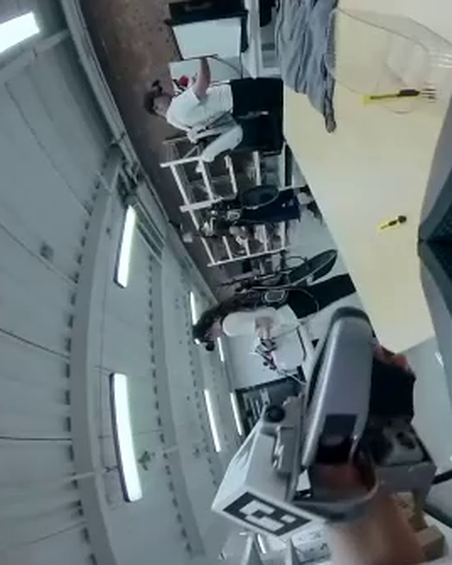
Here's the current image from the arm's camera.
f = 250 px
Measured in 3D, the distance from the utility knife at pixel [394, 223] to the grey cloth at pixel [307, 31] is 0.548 metres.
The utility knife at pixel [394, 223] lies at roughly 0.381 metres from the camera.
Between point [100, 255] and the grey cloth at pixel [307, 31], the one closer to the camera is the grey cloth at pixel [307, 31].
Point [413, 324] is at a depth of 0.415 metres.
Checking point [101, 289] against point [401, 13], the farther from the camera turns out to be point [101, 289].
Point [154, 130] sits 3.726 metres from the camera.
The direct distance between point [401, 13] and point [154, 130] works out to 4.329 metres.
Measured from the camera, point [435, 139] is 0.226 metres away.
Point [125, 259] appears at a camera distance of 3.298 metres.
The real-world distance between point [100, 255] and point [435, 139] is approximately 3.464 metres.
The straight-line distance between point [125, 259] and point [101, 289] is 0.468 metres.
